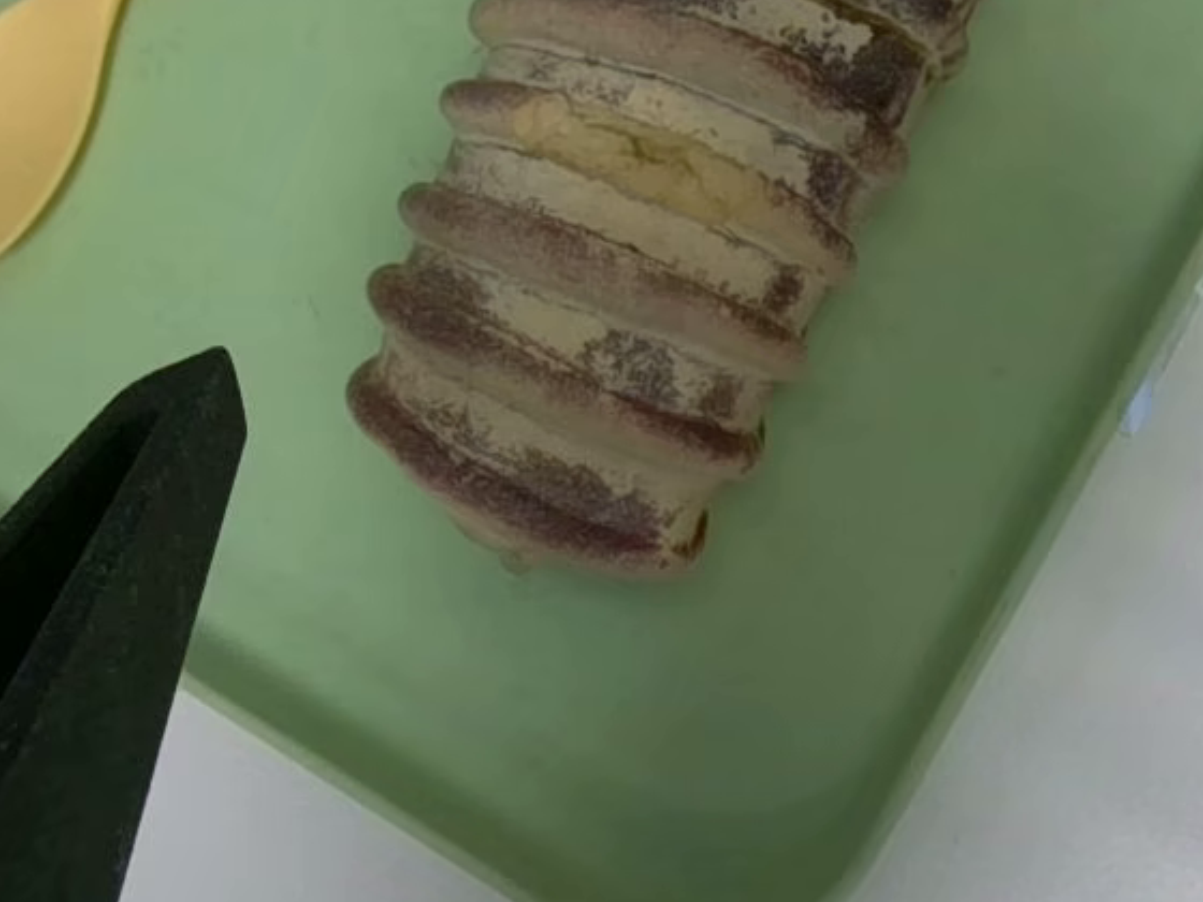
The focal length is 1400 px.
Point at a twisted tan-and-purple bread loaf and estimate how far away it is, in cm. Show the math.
Position in the image: (727, 22)
Endpoints: (482, 0), (898, 174)
Size in the image = √((898 - 482)² + (174 - 0)²) = 451 px
Real size ≈ 6.5 cm
Distance = focal length · real size / size in the image = 1400 · 6.5 / 451 = 20.2 cm
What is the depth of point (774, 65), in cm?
18.7
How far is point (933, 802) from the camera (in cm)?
22.1
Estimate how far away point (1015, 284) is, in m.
0.221
